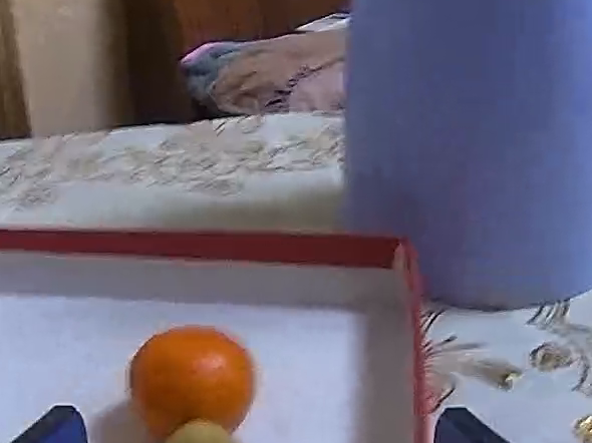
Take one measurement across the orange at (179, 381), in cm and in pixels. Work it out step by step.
Physical size ≈ 4.2 cm
Edges: (129, 389), (254, 371)
Size in pixels = √((254 - 129)² + (389 - 371)²) = 126 px
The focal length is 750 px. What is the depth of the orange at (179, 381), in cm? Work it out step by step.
Depth = focal length · physical size / size in pixels = 750 · 4.2 / 126 = 25.0 cm
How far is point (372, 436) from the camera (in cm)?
25.4
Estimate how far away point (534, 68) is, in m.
0.298
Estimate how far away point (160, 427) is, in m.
0.240
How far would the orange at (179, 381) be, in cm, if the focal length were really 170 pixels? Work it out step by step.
Depth = focal length · physical size / size in pixels = 170 · 4.2 / 126 = 5.7 cm
